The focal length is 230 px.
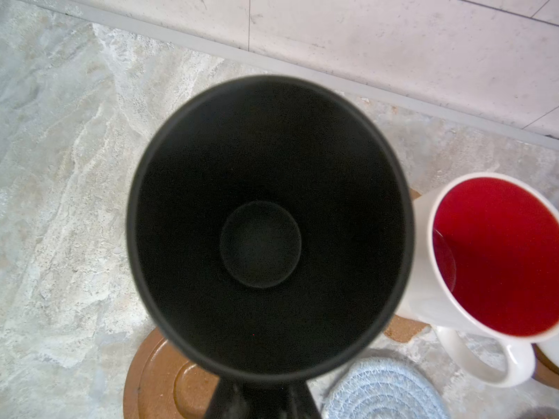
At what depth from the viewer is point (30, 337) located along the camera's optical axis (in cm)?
16.3

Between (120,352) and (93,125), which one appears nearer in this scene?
(120,352)

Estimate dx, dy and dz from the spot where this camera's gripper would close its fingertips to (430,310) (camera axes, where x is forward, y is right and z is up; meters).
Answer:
(0.055, 0.099, 0.000)

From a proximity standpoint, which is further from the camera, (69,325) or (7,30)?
(7,30)

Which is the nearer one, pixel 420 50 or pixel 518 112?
pixel 420 50

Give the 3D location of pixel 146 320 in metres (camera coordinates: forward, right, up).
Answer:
(0.179, -0.110, -0.085)

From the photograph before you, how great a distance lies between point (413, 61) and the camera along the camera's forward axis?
0.886 ft

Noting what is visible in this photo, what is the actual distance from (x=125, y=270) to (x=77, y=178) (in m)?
0.096

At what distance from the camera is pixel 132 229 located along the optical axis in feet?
0.195

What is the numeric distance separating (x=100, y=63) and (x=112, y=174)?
0.122 meters

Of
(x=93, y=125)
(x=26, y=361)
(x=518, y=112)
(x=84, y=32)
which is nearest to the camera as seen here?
(x=26, y=361)

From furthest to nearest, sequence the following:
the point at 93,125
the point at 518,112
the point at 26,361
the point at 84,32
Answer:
the point at 518,112 > the point at 84,32 > the point at 93,125 > the point at 26,361

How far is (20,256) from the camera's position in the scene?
0.177 metres

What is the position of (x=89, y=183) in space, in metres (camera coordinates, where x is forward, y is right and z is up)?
(0.203, -0.176, 0.023)

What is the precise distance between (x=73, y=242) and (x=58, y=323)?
0.062 meters

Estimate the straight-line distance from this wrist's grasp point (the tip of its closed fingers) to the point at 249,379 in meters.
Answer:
0.040

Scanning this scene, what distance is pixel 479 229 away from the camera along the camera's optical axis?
182mm

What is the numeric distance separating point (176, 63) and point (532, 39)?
32.9cm

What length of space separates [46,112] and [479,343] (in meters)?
0.448

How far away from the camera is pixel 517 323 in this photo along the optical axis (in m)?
0.139

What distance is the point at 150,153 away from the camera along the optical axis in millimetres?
64

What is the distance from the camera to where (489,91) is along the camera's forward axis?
28.3 cm

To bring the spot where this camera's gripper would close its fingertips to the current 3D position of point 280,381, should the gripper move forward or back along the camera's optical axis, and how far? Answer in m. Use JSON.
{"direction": "back", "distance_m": 0.036}

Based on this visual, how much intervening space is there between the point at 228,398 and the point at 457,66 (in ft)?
1.100

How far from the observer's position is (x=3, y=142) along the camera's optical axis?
201 millimetres

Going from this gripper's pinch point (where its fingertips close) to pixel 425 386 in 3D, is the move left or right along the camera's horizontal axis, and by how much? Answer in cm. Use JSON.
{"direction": "right", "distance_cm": 12.5}

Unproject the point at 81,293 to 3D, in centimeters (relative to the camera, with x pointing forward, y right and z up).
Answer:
(17.7, -16.5, -6.5)
